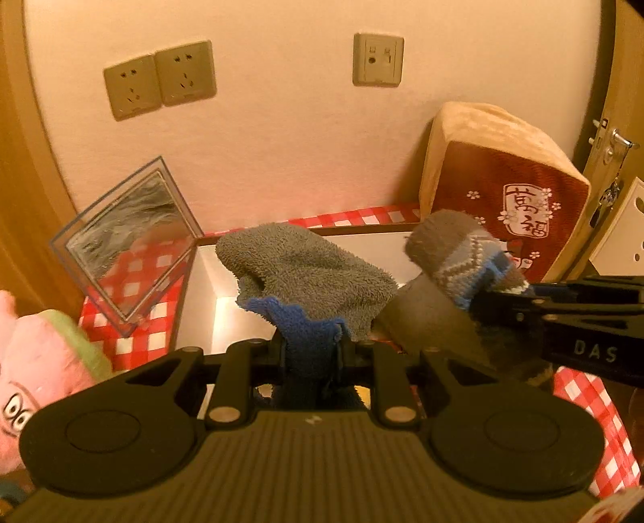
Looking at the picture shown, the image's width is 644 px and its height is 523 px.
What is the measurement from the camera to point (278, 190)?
52.0 centimetres

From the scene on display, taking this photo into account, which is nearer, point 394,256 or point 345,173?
point 394,256

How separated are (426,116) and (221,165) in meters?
0.374

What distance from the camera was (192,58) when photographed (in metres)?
0.334

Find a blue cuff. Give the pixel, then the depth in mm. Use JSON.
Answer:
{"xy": [310, 339], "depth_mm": 117}

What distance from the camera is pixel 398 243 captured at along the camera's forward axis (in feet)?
1.247

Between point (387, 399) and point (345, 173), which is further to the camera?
point (345, 173)

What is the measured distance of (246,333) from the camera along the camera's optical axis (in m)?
0.381

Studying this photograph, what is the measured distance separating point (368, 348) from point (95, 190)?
20.88 inches

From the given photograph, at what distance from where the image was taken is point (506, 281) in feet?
0.470

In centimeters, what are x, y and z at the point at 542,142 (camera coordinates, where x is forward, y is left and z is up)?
(32.1, -33.8, 16.6)

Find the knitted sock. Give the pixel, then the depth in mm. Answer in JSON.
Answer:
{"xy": [463, 258], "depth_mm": 155}

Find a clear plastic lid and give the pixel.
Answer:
[129,246]

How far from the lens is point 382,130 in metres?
0.484

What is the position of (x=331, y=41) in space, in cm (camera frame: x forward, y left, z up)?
(36.5, -2.8, 32.0)

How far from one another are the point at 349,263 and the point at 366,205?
0.460 metres

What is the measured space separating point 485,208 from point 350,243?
0.191 meters

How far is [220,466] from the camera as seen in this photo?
0.043m

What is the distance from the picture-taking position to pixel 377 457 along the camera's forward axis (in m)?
0.047

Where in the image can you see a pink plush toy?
[36,370]

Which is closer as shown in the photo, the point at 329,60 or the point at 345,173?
the point at 329,60
